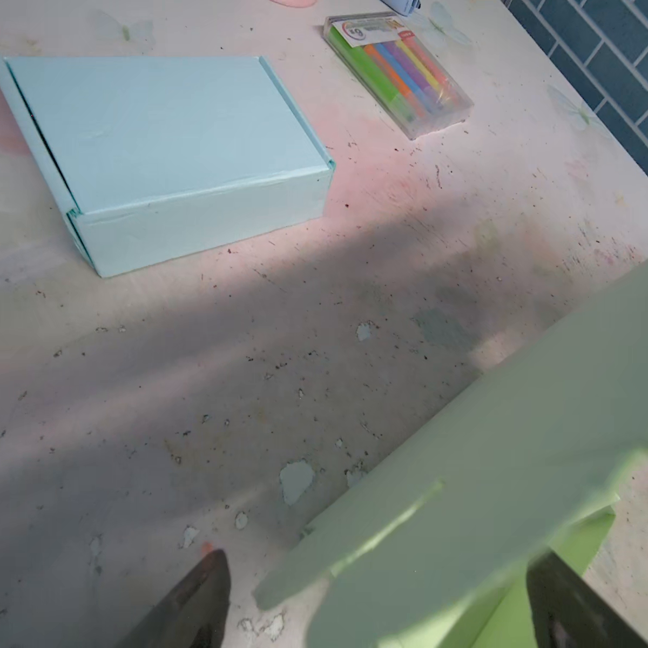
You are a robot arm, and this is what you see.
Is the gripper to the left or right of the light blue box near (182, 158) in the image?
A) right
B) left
A
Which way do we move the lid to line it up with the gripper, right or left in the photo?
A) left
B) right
B
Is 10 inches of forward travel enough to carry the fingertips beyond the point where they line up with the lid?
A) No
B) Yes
B
